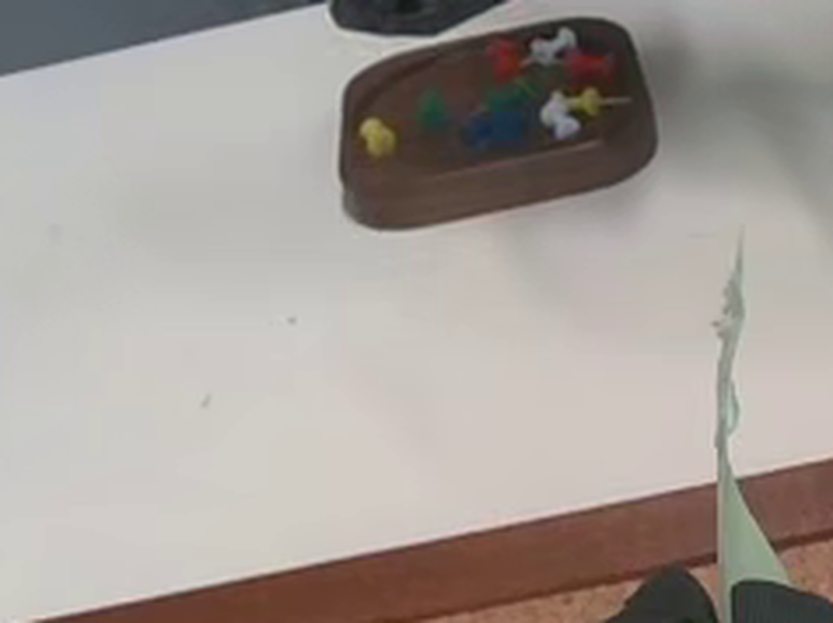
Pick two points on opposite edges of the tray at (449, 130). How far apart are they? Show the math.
Real size ≈ 8.9 cm
Edge pixels: (336, 153), (648, 91)
Size in the image = √((648 − 336)² + (153 − 91)²) = 318 px
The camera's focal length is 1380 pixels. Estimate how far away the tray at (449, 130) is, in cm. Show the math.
Depth = focal length × real size ÷ size in the image = 1380 × 8.9 ÷ 318 = 38.6 cm
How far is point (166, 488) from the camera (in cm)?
30.1
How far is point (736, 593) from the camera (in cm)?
9.4
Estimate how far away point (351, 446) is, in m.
0.30
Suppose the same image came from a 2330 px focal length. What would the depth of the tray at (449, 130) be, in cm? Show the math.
Depth = focal length × real size ÷ size in the image = 2330 × 8.9 ÷ 318 = 65.2 cm
